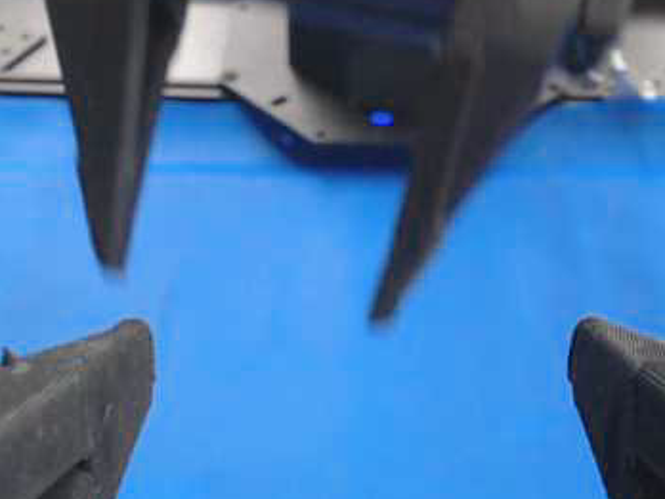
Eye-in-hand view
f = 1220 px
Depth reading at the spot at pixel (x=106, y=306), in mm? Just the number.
594
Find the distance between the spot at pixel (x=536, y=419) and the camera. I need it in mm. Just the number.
540
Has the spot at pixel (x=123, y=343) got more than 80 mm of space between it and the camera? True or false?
true
